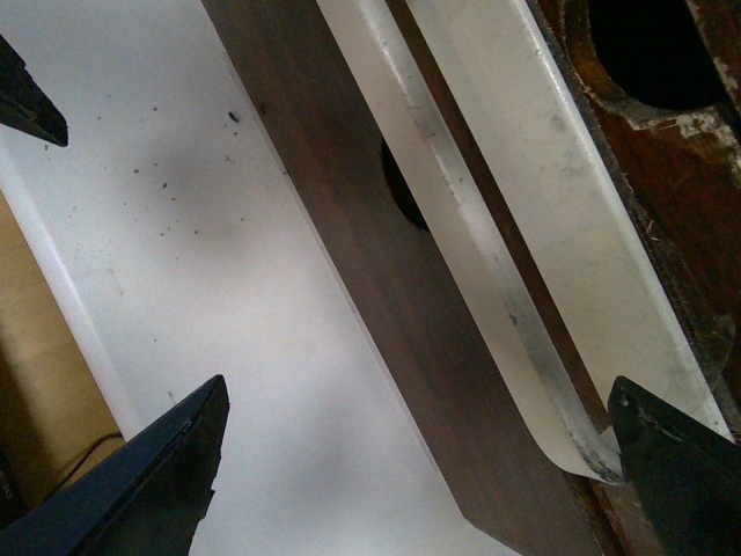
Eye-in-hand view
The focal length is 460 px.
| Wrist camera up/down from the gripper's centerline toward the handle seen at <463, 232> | Up. |
